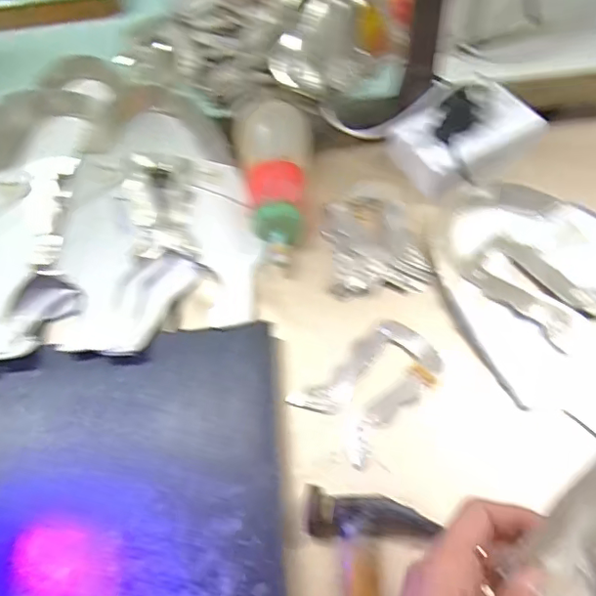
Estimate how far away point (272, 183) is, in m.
0.480
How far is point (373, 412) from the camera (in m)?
0.422
